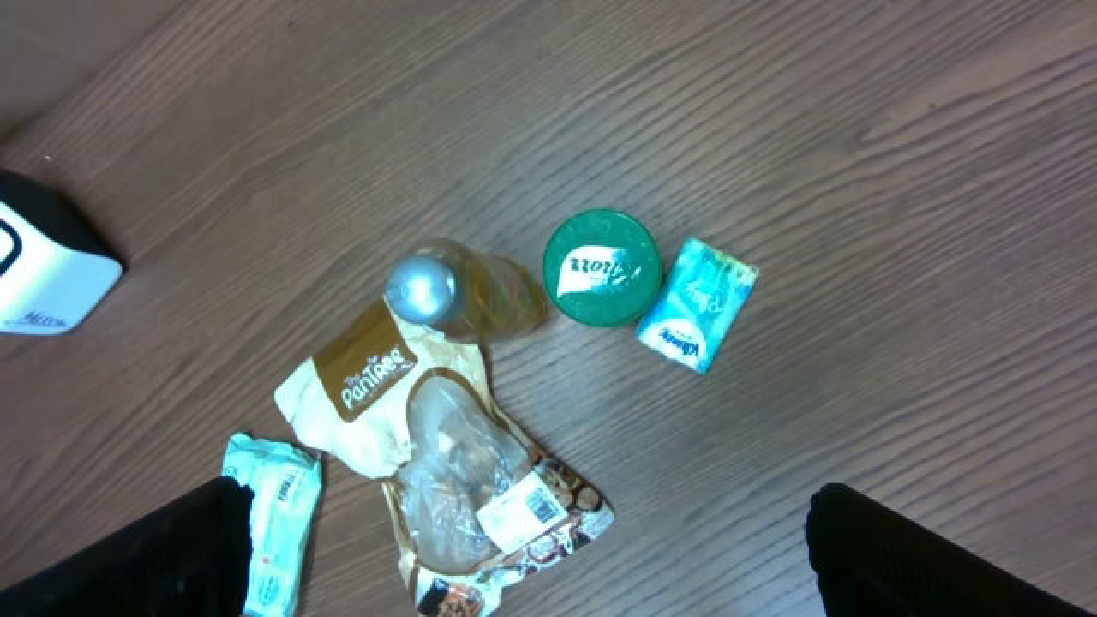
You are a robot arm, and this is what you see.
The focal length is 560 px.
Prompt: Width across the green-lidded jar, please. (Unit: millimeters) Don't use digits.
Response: Sixty-three millimetres

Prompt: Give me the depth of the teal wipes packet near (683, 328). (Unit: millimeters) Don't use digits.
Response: Three hundred fifty-two millimetres

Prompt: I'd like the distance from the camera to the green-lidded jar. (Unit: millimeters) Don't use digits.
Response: Two hundred ninety-nine millimetres

